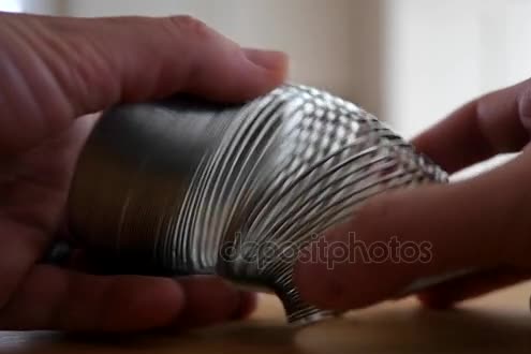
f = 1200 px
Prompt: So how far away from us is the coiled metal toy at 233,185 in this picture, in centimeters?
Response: 38.4

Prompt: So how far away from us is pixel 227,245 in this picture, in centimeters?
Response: 38.7

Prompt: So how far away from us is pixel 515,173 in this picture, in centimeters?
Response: 35.6

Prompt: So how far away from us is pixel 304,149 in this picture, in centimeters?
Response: 38.2

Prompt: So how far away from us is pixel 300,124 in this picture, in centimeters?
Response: 38.7

